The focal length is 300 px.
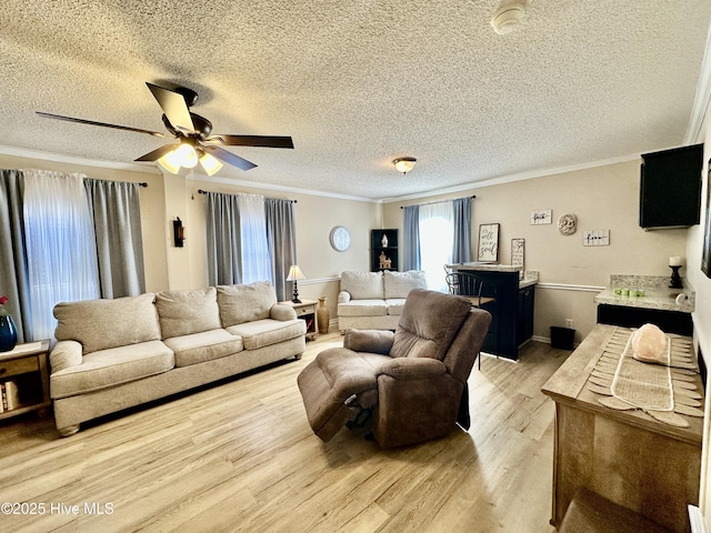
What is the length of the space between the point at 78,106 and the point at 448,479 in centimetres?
338

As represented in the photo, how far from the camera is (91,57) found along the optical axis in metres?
1.50

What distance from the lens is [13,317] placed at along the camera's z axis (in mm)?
2758

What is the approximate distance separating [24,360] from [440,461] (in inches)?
129

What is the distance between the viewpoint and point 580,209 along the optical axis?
3.71 m

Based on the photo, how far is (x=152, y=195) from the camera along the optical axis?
3.66 metres

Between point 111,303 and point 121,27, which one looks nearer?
point 121,27

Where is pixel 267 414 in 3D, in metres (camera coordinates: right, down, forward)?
(-0.74, 1.25, 2.50)

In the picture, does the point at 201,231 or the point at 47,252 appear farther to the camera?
the point at 201,231

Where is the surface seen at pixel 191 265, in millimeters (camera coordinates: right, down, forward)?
(-2153, -7, 3910)

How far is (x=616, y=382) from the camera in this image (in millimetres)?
1360

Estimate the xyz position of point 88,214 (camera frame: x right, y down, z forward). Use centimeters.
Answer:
(-286, -55, 319)

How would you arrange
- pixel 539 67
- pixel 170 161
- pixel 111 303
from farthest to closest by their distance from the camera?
pixel 111 303 → pixel 170 161 → pixel 539 67

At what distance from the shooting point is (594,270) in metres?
3.66

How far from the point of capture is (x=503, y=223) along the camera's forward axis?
4.41 metres

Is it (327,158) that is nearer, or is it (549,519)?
(549,519)

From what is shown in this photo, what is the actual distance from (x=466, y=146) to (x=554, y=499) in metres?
2.76

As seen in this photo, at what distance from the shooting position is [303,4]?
1.20 metres

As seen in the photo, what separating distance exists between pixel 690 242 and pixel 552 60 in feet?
8.24

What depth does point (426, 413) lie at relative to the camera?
6.64ft

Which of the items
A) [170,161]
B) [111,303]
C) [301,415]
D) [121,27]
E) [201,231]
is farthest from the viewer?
[201,231]

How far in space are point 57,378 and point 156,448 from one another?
935 millimetres

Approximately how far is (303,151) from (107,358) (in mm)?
2576
